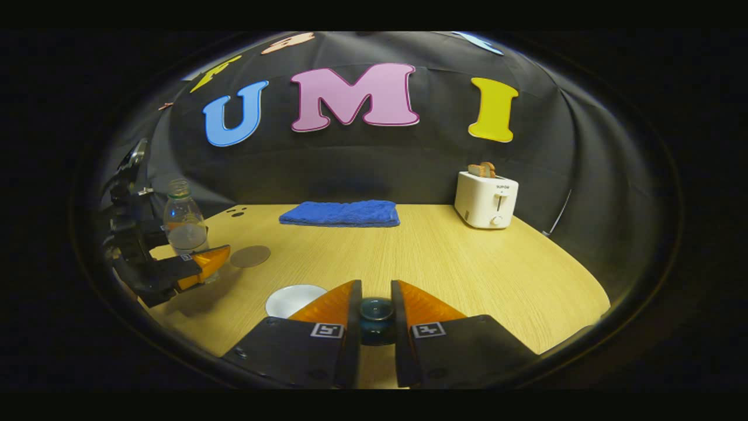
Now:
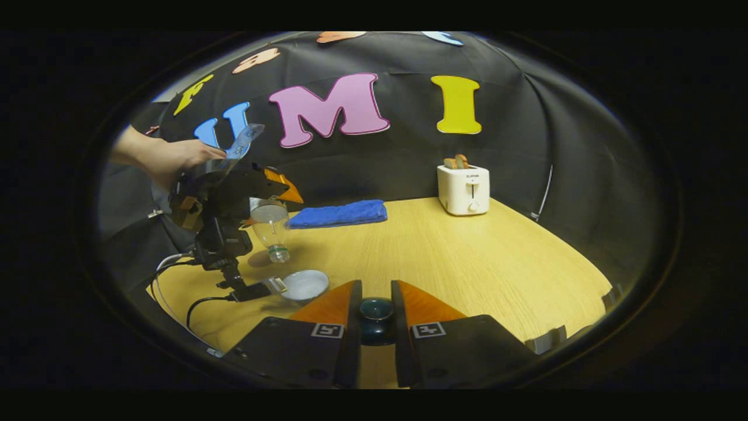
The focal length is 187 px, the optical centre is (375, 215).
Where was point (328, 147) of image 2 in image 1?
[344, 136]
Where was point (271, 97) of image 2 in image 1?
[294, 77]
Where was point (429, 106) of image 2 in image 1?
[464, 107]
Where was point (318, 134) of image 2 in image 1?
[337, 120]
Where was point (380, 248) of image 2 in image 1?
[392, 258]
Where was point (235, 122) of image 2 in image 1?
[248, 101]
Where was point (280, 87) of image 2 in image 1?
[306, 68]
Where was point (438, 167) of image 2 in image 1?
[461, 173]
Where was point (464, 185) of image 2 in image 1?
[492, 196]
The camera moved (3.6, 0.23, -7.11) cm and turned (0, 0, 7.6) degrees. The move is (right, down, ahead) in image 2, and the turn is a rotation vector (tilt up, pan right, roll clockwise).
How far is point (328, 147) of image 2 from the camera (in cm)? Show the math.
Same point in image 1: (344, 136)
Lens distortion: too large to triangulate
Estimated depth ≈ 63.8 cm
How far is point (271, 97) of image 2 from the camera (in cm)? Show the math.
Same point in image 1: (294, 77)
Lens distortion: too large to triangulate
Estimated depth ≈ 51.4 cm
